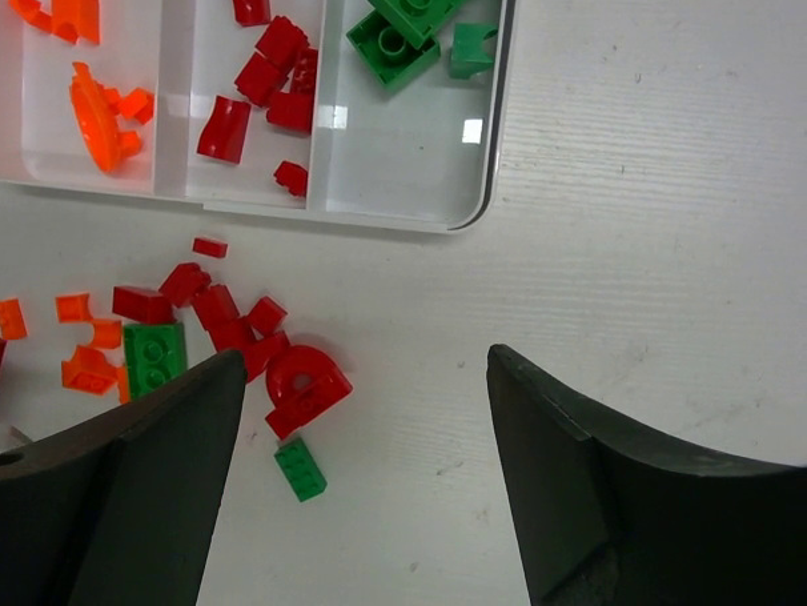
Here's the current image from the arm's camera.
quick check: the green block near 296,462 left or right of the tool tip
Left.

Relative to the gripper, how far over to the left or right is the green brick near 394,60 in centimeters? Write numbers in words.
Right by one centimetre.

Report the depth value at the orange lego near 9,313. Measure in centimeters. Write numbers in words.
Thirty-one centimetres.

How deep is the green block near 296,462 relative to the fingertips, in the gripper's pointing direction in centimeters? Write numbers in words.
Three centimetres.

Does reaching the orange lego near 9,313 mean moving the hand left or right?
Left.

